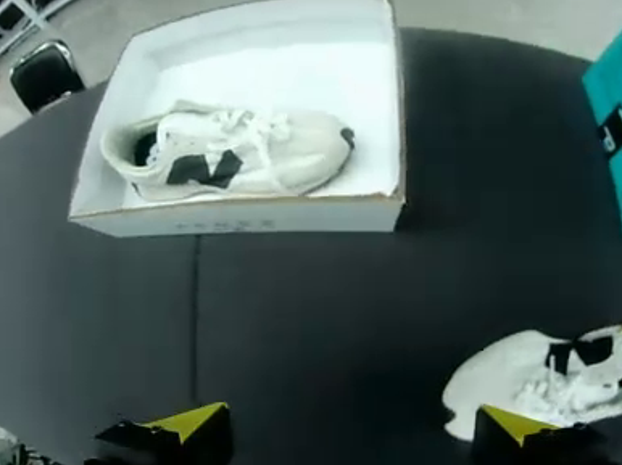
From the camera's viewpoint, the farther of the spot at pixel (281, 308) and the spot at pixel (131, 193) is the spot at pixel (131, 193).
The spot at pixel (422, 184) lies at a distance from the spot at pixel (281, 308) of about 217 millimeters.
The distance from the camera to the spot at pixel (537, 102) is 389 millimeters.
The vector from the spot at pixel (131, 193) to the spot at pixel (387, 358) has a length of 405 millimeters.
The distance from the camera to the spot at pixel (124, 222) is 360 millimeters.
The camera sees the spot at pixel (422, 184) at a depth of 382 millimeters.
